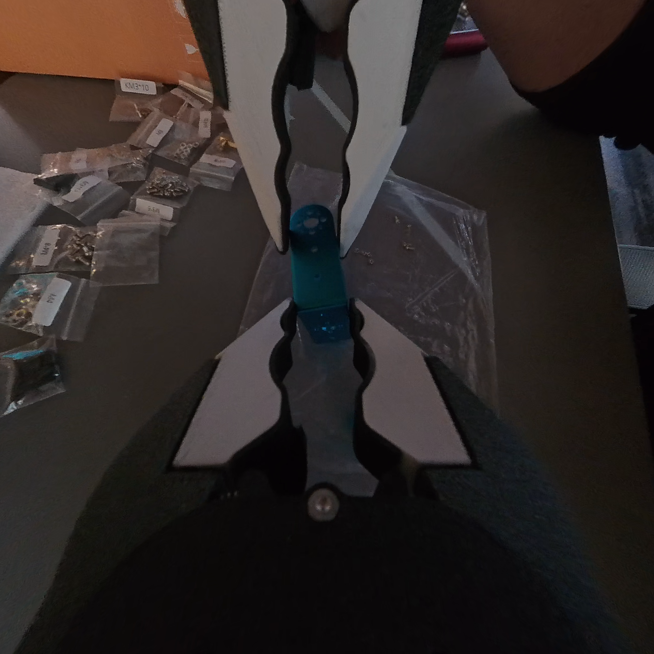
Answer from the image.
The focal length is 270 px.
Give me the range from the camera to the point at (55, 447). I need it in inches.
5.9 inches.
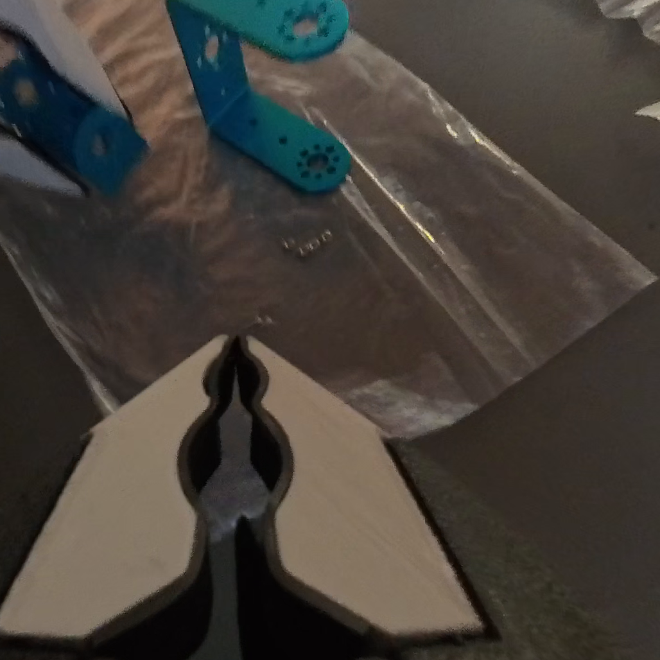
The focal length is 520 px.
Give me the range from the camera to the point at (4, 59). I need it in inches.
10.0 inches.
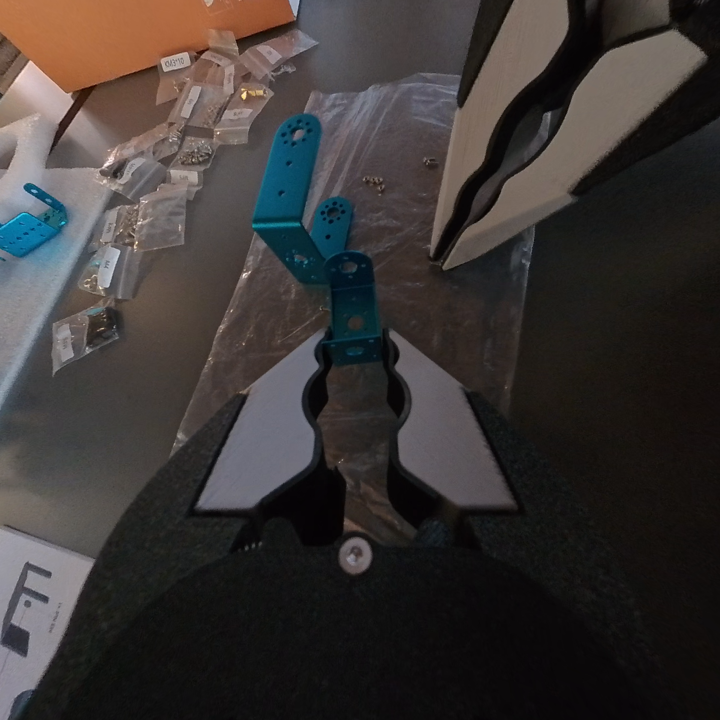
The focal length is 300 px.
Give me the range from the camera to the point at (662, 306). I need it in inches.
5.5 inches.
